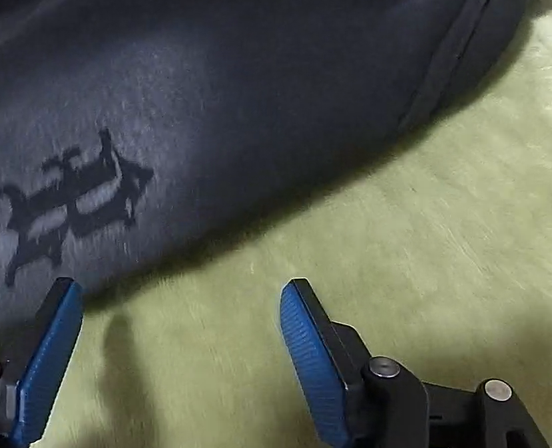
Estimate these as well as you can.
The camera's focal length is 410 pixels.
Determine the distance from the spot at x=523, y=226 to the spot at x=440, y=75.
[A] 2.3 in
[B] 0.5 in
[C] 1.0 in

[A]

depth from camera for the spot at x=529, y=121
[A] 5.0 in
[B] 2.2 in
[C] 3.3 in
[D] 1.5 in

[A]

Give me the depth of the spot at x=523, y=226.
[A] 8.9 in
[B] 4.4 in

[B]

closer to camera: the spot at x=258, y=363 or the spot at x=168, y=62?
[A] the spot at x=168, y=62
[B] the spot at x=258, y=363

[B]

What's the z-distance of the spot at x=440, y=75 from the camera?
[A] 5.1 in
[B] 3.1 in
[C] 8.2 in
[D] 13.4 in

[A]

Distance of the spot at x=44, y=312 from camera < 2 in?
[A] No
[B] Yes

[A]

